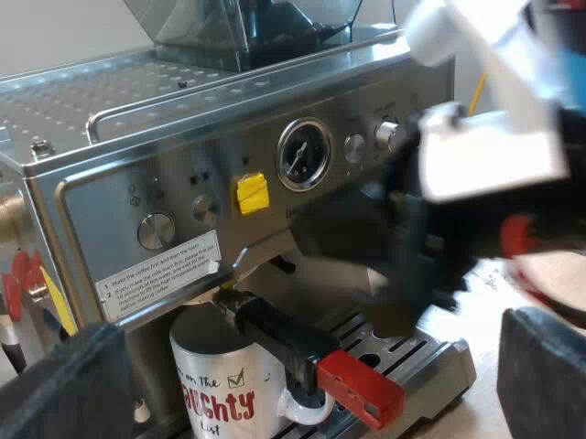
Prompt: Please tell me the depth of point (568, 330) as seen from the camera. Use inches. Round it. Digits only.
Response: 4

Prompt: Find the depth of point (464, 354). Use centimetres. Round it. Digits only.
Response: 51

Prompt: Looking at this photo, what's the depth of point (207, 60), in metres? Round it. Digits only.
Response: 0.39

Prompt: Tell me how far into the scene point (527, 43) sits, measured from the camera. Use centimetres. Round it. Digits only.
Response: 21

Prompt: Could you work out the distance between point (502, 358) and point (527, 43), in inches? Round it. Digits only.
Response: 6

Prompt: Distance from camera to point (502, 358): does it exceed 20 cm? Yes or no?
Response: no

